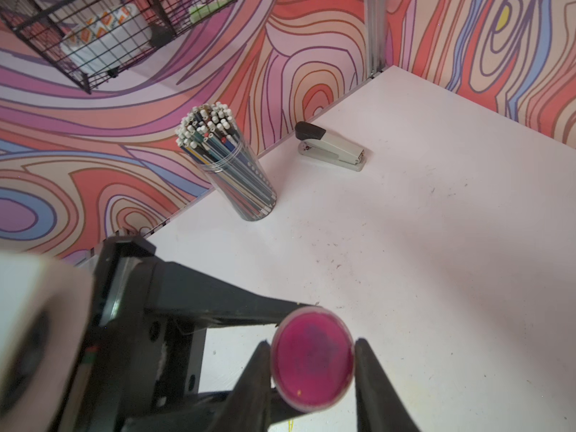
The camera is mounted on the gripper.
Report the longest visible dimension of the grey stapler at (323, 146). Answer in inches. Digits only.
5.6
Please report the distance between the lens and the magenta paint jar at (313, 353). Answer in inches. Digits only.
3.7
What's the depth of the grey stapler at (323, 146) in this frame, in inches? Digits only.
18.6
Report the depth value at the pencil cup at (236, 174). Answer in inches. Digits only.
14.9
